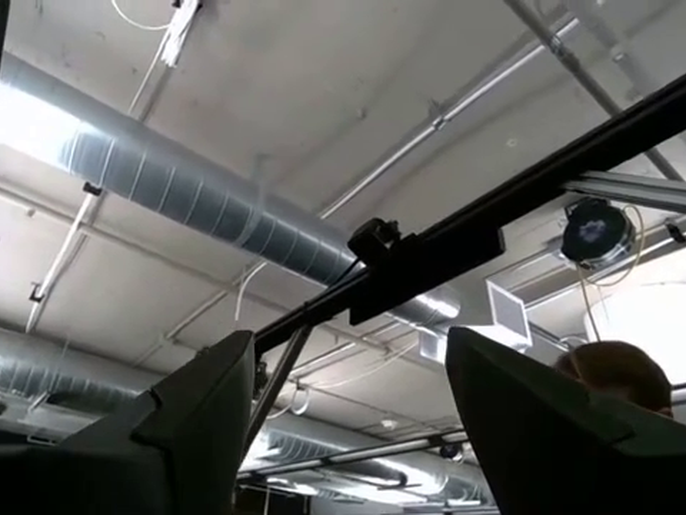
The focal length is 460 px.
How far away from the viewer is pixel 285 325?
77.7cm

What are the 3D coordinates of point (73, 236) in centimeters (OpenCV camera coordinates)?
(-180.8, -14.0, 295.6)

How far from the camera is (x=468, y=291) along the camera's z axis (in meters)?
2.81

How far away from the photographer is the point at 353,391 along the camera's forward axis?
4747 mm

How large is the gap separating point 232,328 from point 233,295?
22.67 inches

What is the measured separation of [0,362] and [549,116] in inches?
183.57

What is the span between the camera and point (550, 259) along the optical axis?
2.83 m

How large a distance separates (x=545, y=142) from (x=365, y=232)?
6.160ft

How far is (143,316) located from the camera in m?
3.84

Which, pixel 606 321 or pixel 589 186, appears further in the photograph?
pixel 606 321

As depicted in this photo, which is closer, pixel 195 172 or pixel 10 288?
pixel 195 172

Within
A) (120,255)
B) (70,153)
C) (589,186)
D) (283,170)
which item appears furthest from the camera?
(120,255)

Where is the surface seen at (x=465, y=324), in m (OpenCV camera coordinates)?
(0.688, 0.378, 2.694)

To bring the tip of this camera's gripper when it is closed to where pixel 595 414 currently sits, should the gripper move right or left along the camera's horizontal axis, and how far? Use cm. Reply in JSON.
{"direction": "right", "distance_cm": 3.4}

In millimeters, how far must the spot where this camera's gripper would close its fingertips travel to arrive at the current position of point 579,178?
424

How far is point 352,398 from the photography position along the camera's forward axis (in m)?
4.89

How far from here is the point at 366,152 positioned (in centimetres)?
226.6

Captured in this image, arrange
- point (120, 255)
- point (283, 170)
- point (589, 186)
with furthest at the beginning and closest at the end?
1. point (120, 255)
2. point (283, 170)
3. point (589, 186)

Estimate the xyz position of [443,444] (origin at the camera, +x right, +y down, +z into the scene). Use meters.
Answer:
(0.704, 1.317, 3.315)

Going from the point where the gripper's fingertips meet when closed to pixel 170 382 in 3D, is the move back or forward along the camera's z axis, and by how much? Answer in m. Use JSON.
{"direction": "back", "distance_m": 0.036}

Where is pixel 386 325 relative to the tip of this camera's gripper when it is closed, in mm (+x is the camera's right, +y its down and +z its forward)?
(331, 510, 3544)

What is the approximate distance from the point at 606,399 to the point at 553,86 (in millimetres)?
2162

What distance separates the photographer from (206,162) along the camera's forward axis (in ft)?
6.39

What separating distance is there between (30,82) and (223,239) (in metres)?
0.94

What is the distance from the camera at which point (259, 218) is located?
6.640 ft

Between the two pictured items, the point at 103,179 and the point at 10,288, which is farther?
the point at 10,288

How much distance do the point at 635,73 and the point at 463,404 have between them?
2100 millimetres
